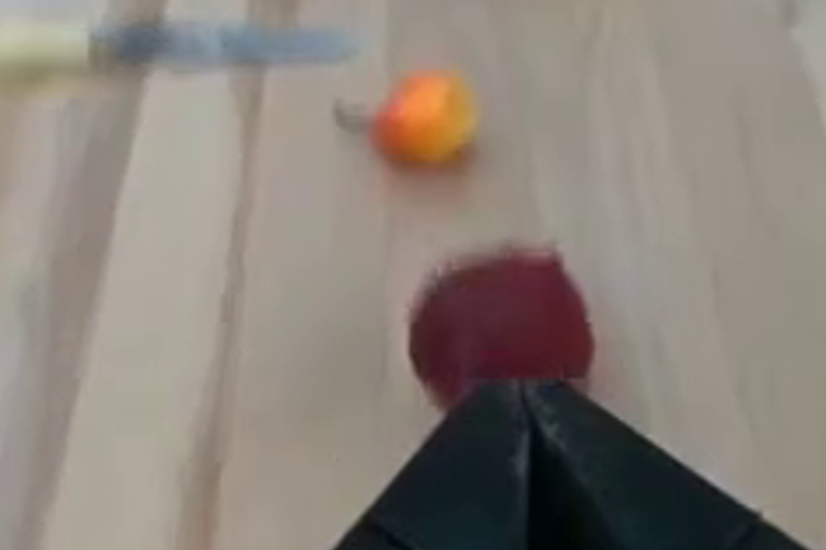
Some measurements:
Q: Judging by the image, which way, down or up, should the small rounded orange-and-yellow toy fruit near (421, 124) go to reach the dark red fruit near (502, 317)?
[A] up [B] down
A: B
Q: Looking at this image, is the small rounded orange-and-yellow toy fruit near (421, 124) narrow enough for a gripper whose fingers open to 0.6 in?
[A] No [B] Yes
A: A
